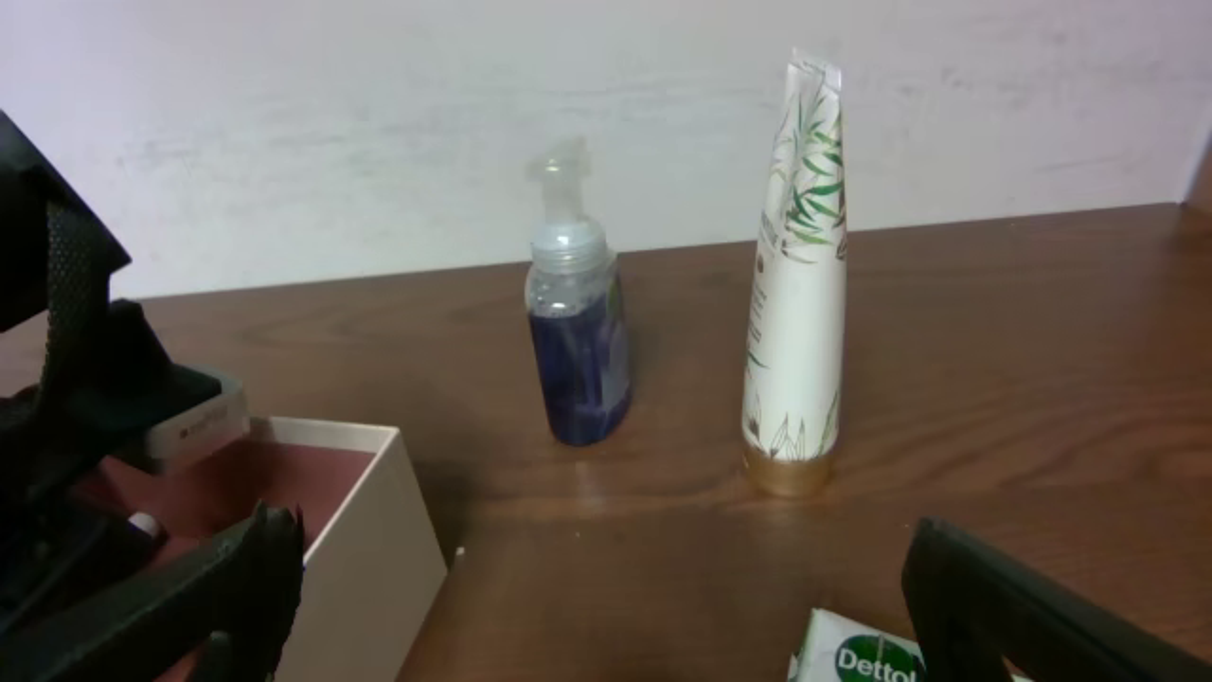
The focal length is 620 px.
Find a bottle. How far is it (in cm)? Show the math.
Pixel: (574, 294)
Endpoints: (525, 299), (619, 286)
Size in pixels = √((619 - 525)² + (299 - 286)²) = 95 px
Actual size ≈ 5.4 cm
Distance from the camera = focal length · actual size / size in pixels = 620 · 5.4 / 95 = 35.2 cm
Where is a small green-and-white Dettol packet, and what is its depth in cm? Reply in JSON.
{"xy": [853, 652], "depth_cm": 21.6}
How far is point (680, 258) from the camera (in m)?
0.58
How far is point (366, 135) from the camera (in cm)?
53.7
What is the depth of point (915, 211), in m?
0.58
